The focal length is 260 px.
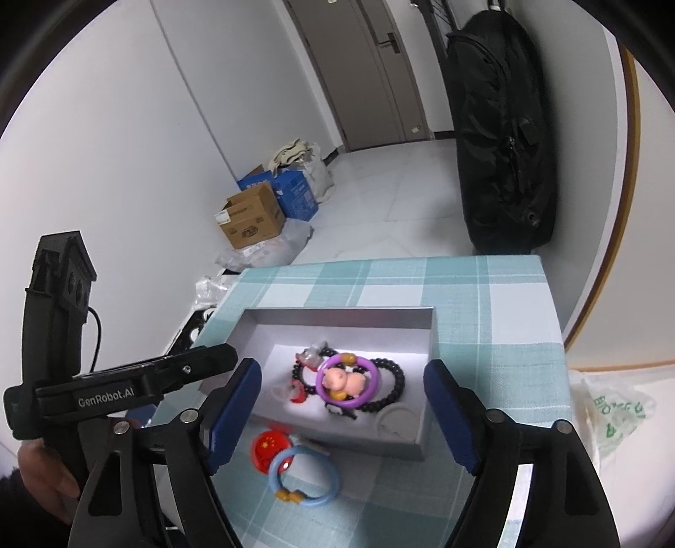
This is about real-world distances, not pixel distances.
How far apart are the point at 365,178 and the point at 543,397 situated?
5.778ft

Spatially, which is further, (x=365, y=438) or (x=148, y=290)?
(x=148, y=290)

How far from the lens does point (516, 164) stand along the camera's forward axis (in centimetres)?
27.2

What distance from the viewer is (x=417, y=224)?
3.619 feet

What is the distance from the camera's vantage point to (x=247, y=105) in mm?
1238

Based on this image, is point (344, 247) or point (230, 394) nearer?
point (230, 394)

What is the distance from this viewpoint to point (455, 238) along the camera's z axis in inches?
37.92

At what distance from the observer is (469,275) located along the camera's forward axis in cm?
26.2

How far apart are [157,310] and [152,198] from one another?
480 millimetres

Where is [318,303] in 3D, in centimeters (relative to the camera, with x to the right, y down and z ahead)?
(-3.0, 1.2, 31.2)

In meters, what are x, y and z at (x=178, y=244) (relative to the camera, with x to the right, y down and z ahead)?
(-0.737, -0.215, 0.979)

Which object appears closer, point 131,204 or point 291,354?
point 291,354

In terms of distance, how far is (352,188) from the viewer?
1.600 metres

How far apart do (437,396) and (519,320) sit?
0.169 m

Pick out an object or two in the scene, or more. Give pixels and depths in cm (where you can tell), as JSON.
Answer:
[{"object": "grey box", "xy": [338, 311], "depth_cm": 20.7}, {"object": "black bead bracelet", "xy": [397, 380]}, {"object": "blue ring", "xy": [303, 474]}, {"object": "plastic bag", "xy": [611, 412]}, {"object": "pink pig", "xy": [346, 380], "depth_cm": 19.7}, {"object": "red star badge", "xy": [268, 447], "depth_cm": 19.0}]

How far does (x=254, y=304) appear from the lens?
0.350 meters

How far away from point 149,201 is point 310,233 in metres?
0.824

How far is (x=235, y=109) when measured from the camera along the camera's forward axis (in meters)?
1.157
